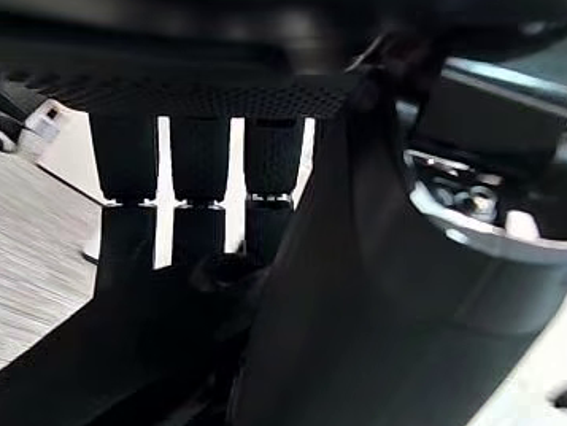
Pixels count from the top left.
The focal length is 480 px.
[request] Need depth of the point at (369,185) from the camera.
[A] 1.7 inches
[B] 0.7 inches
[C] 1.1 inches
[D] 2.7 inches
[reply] D
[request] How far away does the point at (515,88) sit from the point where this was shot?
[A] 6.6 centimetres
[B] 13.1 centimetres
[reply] A
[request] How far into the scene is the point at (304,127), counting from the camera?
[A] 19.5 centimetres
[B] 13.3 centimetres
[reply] B
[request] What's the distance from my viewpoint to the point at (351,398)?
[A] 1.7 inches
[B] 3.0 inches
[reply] B
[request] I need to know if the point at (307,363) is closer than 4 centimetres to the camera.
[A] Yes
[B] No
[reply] B
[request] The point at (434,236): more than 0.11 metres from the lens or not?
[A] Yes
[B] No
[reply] B
